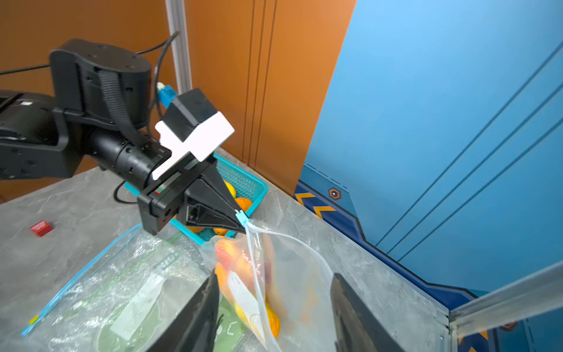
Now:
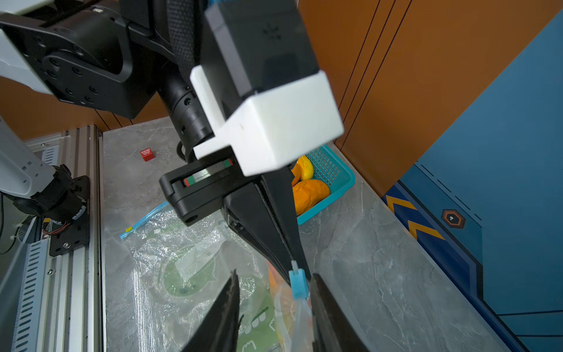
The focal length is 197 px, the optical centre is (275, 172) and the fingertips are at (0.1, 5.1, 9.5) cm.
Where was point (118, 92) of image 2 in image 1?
[58, 158]
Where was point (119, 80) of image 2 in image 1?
[59, 149]
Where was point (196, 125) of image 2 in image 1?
[140, 165]
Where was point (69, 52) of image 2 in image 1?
[10, 139]
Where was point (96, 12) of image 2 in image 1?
[24, 105]
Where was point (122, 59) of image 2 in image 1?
[58, 134]
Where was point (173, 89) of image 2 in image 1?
[109, 147]
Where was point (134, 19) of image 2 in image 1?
[68, 106]
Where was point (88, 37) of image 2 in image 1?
[20, 123]
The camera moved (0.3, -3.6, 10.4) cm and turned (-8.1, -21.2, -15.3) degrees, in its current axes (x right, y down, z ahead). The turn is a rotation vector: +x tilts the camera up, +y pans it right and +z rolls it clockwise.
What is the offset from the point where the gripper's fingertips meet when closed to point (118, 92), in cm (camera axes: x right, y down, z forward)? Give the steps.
Match in image 1: (58, 158)
Lens distortion: small
Corrected for the turn = (58, 158) rotated by (8.1, 21.2, 15.3) degrees = (183, 100)
Shift in x = 183 - 118 = 65 px
Pixels from centre = 183 - 275 = -92 px
Depth = (focal length * move right - pixels from centre * move ahead) / shift = (197 * 0.3 - (-92) * 10.4) / 65 = (59.1 - (-956.8)) / 65 = 1015.9 / 65 = 15.6 cm
Right of the camera ~ -12.4 cm
Down from the camera ~ -5.9 cm
From the fingertips = (right, down, depth) - fingertips = (-12.4, -5.9, 15.6) - (0.1, 5.1, 9.5) = (-12.5, -11.0, 6.1) cm
If I closed now, would that point be between the fingertips? no
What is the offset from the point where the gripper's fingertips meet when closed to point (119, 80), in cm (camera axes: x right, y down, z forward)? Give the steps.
Match in image 1: (59, 149)
Lens distortion: small
Corrected for the turn = (59, 149) rotated by (8.1, 21.2, 15.3) degrees = (185, 93)
Shift in x = 185 - 119 = 66 px
Pixels from centre = 185 - 275 = -90 px
Depth = (focal length * move right - pixels from centre * move ahead) / shift = (197 * 0.3 - (-90) * 10.4) / 66 = (59.1 - (-936)) / 66 = 995.1 / 66 = 15.1 cm
Right of the camera ~ -11.9 cm
Down from the camera ~ -6.5 cm
From the fingertips = (right, down, depth) - fingertips = (-11.9, -6.5, 15.1) - (0.1, 5.1, 9.5) = (-12.0, -11.6, 5.6) cm
If I closed now, would that point be between the fingertips? no
